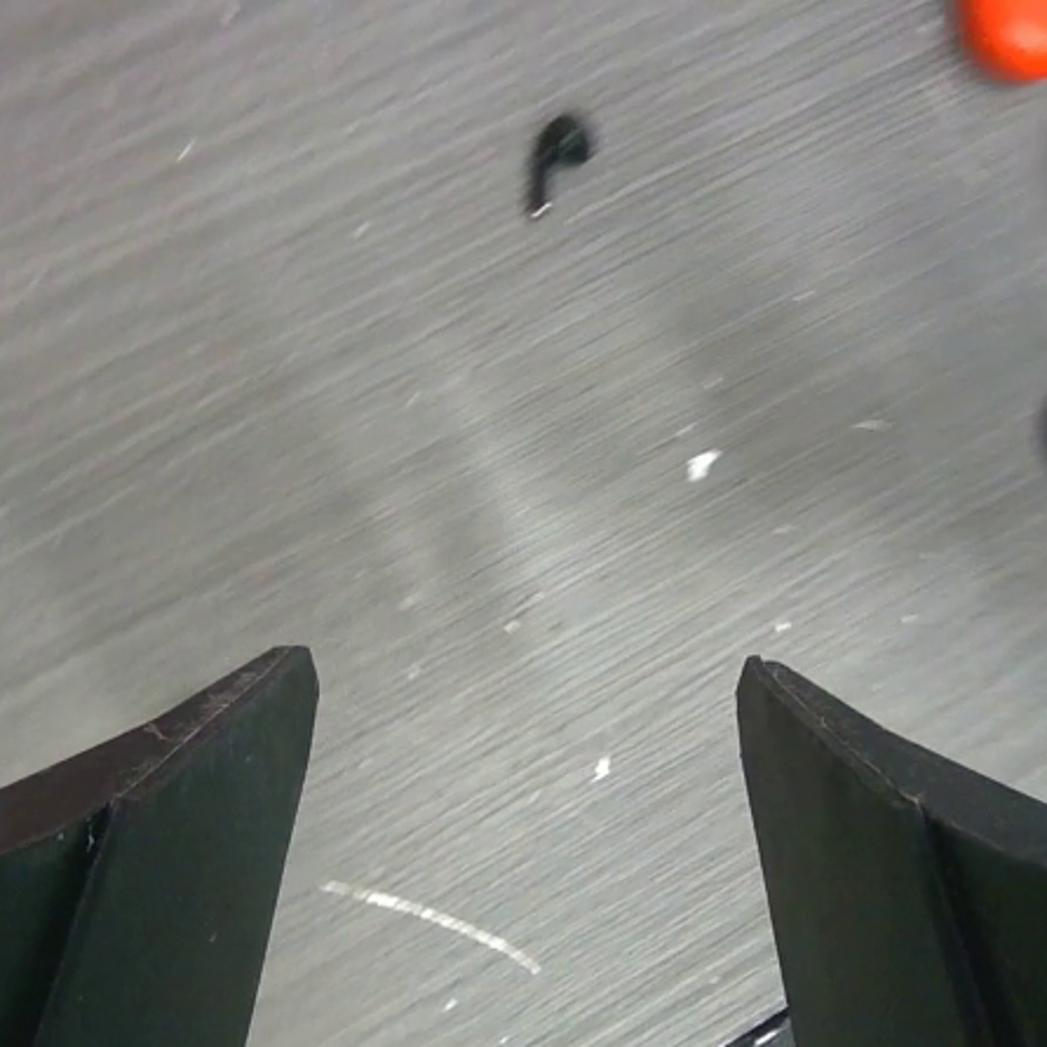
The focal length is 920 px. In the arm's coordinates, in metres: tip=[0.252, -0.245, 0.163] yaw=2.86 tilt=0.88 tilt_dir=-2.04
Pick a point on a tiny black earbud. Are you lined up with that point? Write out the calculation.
Tiny black earbud: at (564, 146)
Where the gripper would land if lowered vertically: (427, 608)
Offset right in the picture ≈ 0.039 m
Offset up in the picture ≈ 0.142 m
Picture right, in the arm's axes = (cos(yaw), sin(yaw)) = (cos(2.86), sin(2.86)) = (-0.961, 0.278)
Picture up, in the arm's axes = (-sin(yaw), cos(yaw)) = (-0.278, -0.961)
Move = offset right · picture right + offset up · picture up = 0.039 · (-0.961, 0.278) + 0.142 · (-0.278, -0.961) = (-0.077, -0.126) m
Target = tip + move = (0.252, -0.245) + (-0.077, -0.126) = (0.175, -0.371) m
Distance to move = √((-0.077)² + (-0.126)²) = 0.148 m
Lined up (within 0.02 m)? 0.148 ≥ 0.02, so no
